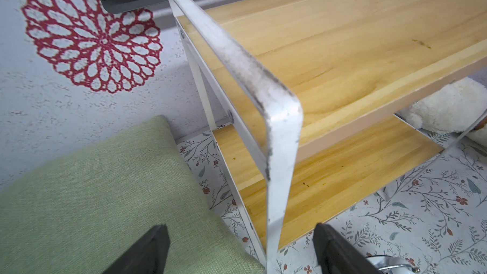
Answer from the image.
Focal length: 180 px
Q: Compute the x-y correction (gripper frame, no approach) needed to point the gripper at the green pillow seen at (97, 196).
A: Left by 224 millimeters and down by 116 millimeters.
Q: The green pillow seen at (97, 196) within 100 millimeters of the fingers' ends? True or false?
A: False.
